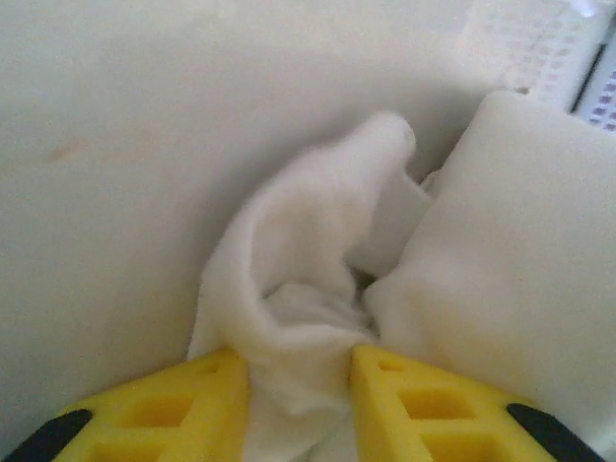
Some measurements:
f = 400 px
Only counting the approach direction, the white t-shirt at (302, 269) is forward of the fingertip plane by 0.5 cm.
Aiming the tool tip at the white t-shirt without moving forward requires 0.1 cm to the right and 2.3 cm up.
